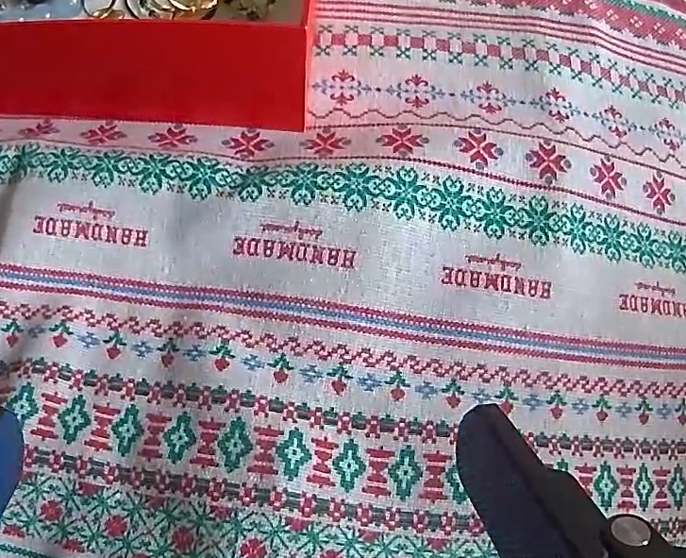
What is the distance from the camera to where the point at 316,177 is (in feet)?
0.644

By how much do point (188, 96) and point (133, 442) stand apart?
12.5 centimetres

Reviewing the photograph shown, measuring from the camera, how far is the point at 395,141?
210mm

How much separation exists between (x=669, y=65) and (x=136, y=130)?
25.6 cm

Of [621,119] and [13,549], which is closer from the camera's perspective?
[13,549]

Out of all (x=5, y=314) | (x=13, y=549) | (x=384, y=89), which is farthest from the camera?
(x=384, y=89)

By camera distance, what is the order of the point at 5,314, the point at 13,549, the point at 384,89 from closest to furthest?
the point at 13,549 → the point at 5,314 → the point at 384,89

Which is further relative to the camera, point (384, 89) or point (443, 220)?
point (384, 89)

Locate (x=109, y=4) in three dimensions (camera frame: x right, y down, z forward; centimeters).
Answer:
(-8.7, -10.6, 19.2)

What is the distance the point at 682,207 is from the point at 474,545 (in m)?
0.163

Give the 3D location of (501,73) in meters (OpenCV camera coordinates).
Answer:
(0.071, -0.086, 0.233)

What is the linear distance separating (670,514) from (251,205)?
0.190 metres

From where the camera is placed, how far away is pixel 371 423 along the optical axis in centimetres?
18.2

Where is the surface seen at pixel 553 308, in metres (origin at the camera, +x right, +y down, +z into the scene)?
(0.076, 0.011, 0.199)

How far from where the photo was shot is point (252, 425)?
17.6 cm

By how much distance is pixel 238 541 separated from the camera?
0.512 ft

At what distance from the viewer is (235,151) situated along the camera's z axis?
210mm

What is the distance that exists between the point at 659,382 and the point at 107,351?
20.2cm

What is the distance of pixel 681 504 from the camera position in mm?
178

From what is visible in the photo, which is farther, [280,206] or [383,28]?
[383,28]

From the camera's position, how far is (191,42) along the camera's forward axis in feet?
0.565

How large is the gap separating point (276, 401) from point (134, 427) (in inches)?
1.86

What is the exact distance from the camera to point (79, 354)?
181mm
